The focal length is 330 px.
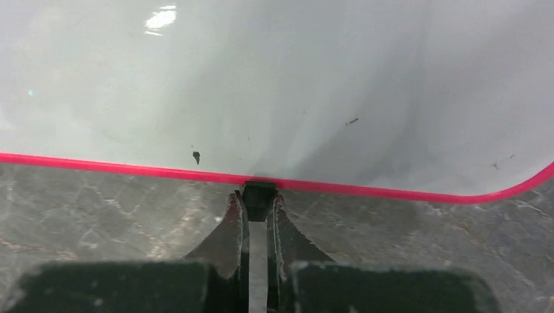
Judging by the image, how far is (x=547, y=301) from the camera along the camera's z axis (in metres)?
0.199

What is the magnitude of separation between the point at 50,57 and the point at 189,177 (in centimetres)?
8.2

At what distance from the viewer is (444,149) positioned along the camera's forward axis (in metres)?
0.169

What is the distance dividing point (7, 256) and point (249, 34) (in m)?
0.169

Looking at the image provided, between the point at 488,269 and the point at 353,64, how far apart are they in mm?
147

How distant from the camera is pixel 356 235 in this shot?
7.06 inches

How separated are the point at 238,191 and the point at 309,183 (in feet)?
0.121

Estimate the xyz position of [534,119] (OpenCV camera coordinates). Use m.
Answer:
(0.122, -0.017, 0.158)

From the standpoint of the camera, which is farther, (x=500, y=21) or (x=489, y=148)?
(x=489, y=148)

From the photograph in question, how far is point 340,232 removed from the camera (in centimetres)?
17.8

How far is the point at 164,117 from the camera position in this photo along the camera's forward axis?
0.152 metres

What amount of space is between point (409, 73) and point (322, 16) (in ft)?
0.157

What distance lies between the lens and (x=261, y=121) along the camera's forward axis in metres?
0.155

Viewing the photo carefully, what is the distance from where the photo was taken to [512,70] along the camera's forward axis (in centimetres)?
14.6

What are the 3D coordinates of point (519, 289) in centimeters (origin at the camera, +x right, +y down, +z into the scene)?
(14.5, 7.9, 19.6)

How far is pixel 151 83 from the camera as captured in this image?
0.478 ft

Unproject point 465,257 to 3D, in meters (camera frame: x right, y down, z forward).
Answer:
(0.108, 0.058, 0.188)

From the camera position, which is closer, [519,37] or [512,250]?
[519,37]

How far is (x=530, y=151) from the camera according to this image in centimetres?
16.8

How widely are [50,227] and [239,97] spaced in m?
0.120

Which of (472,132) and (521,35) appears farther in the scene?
(472,132)

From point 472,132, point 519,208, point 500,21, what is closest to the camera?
point 500,21

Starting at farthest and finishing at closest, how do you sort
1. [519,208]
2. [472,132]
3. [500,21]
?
[519,208] → [472,132] → [500,21]
